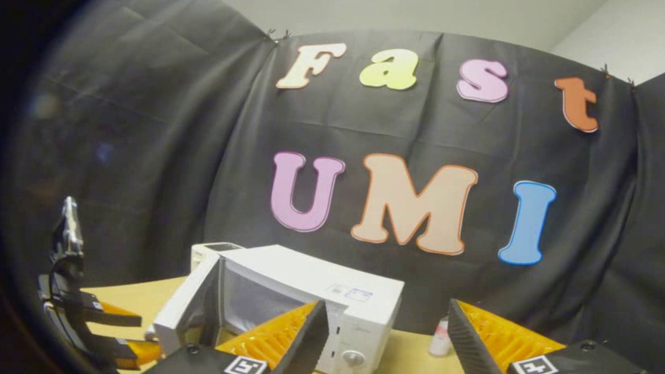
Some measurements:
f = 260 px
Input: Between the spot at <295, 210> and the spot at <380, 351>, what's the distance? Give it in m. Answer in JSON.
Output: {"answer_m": 0.615}
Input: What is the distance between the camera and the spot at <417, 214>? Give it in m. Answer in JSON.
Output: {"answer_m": 0.728}
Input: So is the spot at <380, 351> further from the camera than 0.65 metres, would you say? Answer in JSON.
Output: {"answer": false}
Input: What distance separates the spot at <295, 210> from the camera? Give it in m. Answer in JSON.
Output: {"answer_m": 0.901}
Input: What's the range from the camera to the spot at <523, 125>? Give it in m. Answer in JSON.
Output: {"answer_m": 0.626}
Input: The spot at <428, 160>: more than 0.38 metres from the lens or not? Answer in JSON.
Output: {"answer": true}
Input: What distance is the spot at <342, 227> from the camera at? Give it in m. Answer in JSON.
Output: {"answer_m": 0.819}
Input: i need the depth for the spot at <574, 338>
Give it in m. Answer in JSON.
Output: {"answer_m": 0.418}
